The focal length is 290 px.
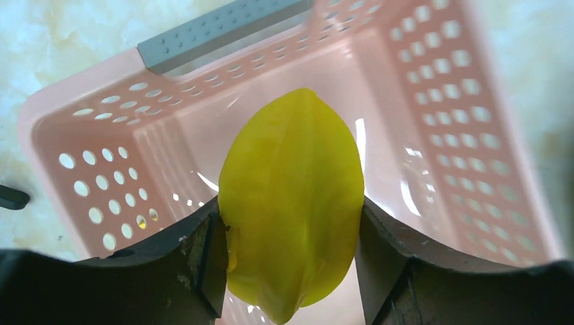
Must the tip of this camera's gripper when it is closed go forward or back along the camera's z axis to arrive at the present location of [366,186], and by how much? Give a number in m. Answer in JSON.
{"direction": "forward", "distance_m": 0.069}

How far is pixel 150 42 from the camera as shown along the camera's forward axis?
12.4cm

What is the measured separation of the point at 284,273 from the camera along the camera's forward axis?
105 millimetres

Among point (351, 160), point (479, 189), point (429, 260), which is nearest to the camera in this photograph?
point (429, 260)

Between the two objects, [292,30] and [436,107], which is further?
[436,107]

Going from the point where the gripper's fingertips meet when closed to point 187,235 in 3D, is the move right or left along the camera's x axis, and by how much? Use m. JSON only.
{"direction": "left", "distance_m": 0.032}

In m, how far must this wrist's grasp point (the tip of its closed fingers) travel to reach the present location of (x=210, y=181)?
0.088

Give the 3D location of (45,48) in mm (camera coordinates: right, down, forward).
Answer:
(-172, -80, 202)

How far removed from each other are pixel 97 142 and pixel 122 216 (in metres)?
0.044

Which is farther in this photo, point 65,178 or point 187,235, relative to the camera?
point 65,178

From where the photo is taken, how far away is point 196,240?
0.090m

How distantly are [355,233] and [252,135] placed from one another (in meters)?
0.056

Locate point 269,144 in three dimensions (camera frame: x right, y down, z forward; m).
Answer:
(-0.008, -0.006, 0.104)

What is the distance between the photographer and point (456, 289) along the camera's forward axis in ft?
0.167

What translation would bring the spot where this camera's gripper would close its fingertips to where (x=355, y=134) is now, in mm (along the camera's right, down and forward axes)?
(47, -40, 64)

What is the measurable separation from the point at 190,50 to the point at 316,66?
4.11 inches

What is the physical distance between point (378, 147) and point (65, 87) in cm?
18.7

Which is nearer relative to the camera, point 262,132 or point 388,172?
point 262,132

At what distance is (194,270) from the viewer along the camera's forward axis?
87 mm

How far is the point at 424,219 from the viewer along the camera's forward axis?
0.728ft

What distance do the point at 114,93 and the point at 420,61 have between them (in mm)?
171

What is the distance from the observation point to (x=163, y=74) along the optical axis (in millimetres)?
138

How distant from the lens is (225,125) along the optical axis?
0.691ft

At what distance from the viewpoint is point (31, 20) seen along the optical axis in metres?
0.200

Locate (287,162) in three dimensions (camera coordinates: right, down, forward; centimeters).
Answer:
(-0.2, 0.0, 10.1)

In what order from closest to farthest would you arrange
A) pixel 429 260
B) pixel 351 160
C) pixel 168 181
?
pixel 429 260, pixel 351 160, pixel 168 181

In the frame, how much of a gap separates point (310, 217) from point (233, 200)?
30 millimetres
